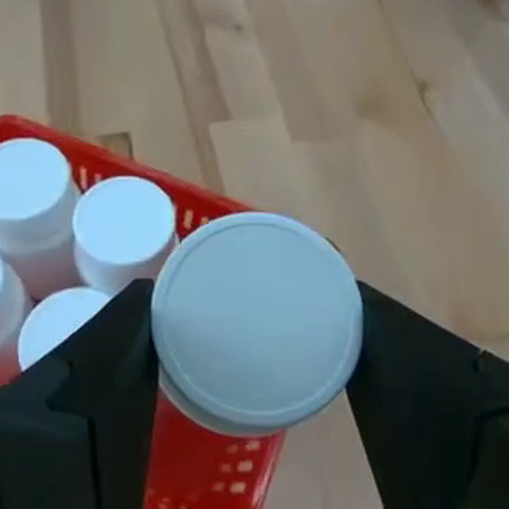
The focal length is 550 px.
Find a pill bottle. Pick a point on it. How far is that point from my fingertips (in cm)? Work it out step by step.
Where the fingertips would meet: pixel (250, 304), depth ≈ 11.0 cm
Pill bottle: pixel (255, 331), depth ≈ 9.0 cm
Forward = object depth - fingertip depth = 9.0 - 11.0 = -2.0 cm
Right of the fingertips ≈ -0.1 cm
Down from the fingertips ≈ 0.1 cm
Total distance = √(forward² + right² + down²) = √((-2.0)² + (-0.1)² + 0.1²) = 2.0 cm
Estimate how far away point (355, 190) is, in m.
0.292
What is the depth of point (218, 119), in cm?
31.0
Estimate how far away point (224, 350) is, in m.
0.089
